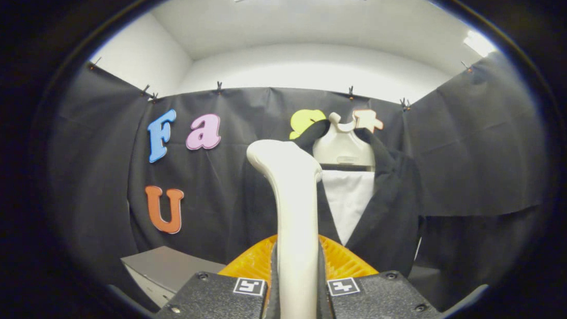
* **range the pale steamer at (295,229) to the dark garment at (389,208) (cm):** 22.8
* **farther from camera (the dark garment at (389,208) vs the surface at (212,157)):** surface at (212,157)
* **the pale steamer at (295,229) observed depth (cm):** 10.4
